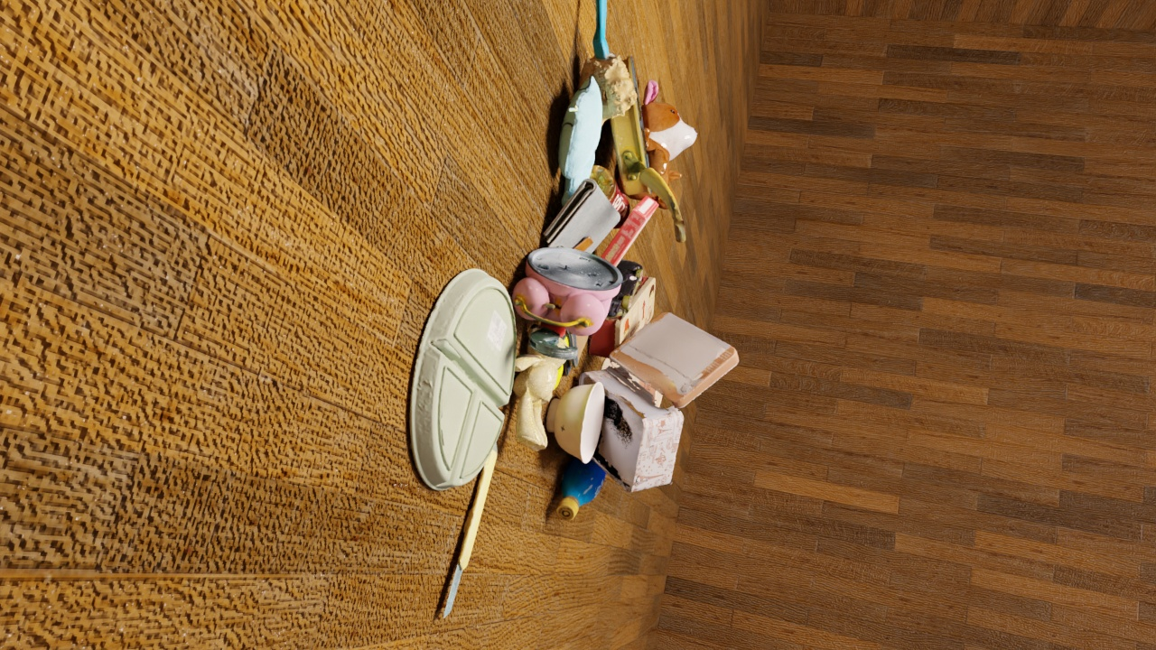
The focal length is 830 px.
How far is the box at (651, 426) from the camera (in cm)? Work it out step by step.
Edge pixels: (691, 323), (607, 472)
Physical size ≈ 26.2 cm
Size in the image = sqrt((691 - 607)^2 + (472 - 323)^2) = 171 px
Distance = focal length * physical size / size in the image = 830 * 26.2 / 171 = 127.2 cm
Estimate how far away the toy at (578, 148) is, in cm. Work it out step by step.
Edge pixels: (593, 76), (565, 202)
Physical size ≈ 16.4 cm
Size in the image = sqrt((593 - 565)^2 + (202 - 76)^2) = 129 px
Distance = focal length * physical size / size in the image = 830 * 16.4 / 129 = 105.5 cm
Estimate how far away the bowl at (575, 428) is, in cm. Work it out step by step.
Edge pixels: (584, 384), (584, 464)
Physical size ≈ 11.5 cm
Size in the image = 464 - 384 = 80 px
Distance = focal length * physical size / size in the image = 830 * 11.5 / 80 = 119.3 cm
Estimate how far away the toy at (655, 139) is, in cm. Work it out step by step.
Edge pixels: (619, 117), (670, 183)
Physical size ≈ 14.1 cm
Size in the image = sqrt((670 - 619)^2 + (183 - 117)^2) = 83 px
Distance = focal length * physical size / size in the image = 830 * 14.1 / 83 = 141.0 cm
